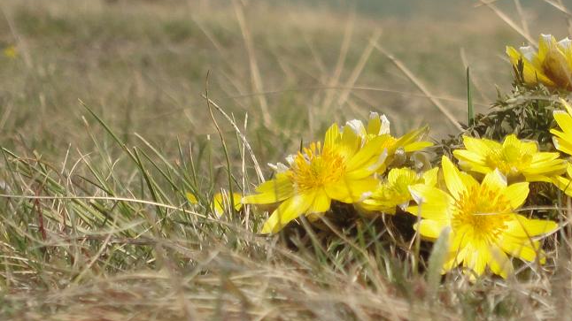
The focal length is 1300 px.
**Width of the adonis flower at [478, 220] greater than 3.8 inches? (Y/N)**
N

**Checking: how far is the adonis flower at [478, 220] from my camera right now?**
About 18.3 inches

**Report the depth value at the yellow flower at [322, 178].**
About 18.7 inches

**Distance of the flower center at [481, 211] from the lens?**
About 18.3 inches

